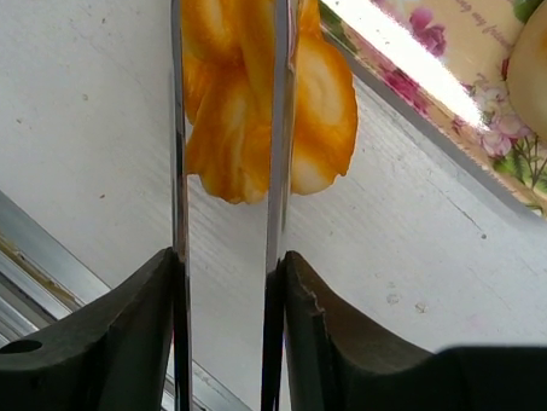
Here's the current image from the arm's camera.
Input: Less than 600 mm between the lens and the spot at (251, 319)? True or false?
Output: True.
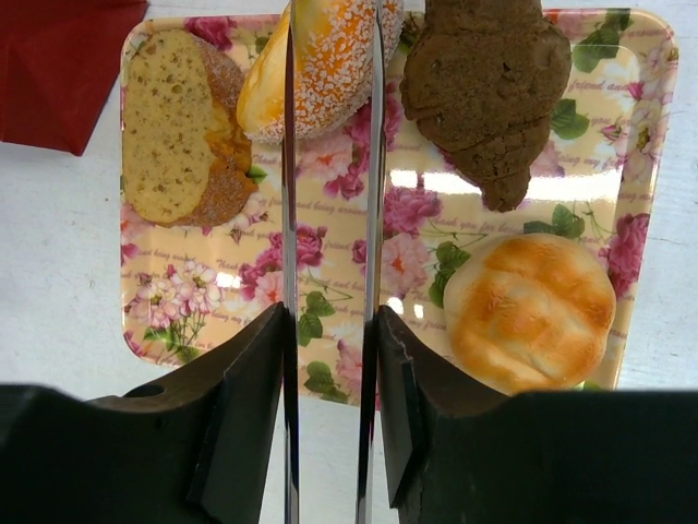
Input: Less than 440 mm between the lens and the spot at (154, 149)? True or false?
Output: True.
